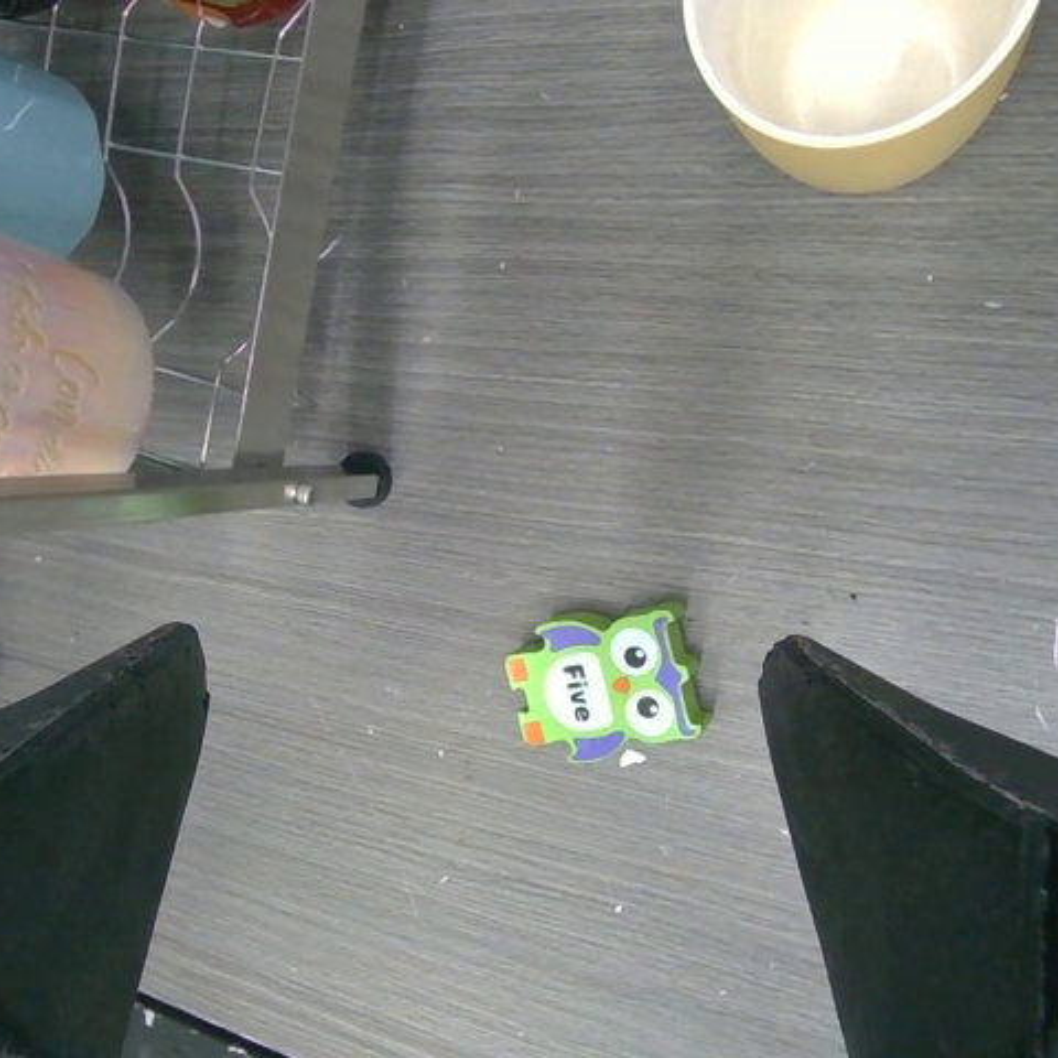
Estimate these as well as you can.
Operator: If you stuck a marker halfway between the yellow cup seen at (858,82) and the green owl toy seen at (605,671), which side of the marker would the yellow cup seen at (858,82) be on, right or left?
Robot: right
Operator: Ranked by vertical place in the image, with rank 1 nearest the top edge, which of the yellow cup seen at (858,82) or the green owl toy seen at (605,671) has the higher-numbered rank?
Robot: the green owl toy
